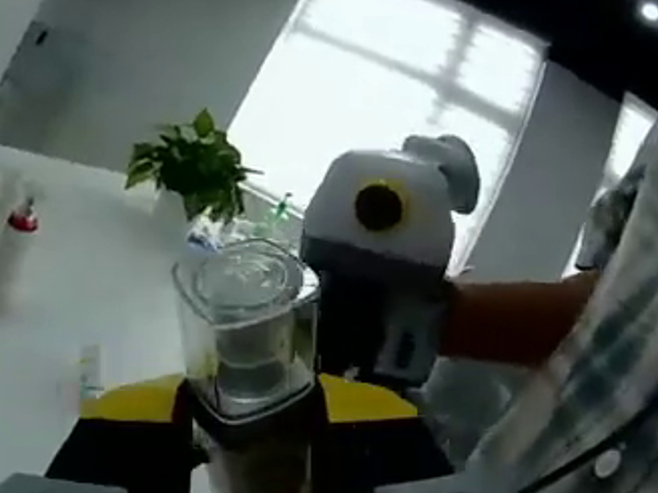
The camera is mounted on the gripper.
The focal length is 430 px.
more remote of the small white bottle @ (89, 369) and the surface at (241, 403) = small white bottle @ (89, 369)
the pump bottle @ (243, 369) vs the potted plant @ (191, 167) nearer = pump bottle
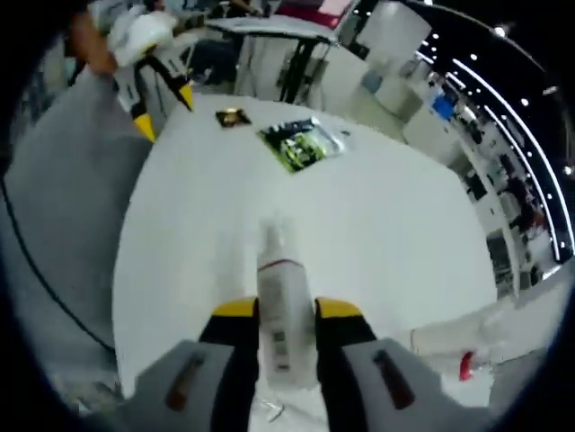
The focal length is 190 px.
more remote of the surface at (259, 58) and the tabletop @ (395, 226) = surface at (259, 58)
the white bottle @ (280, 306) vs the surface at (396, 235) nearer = white bottle @ (280, 306)
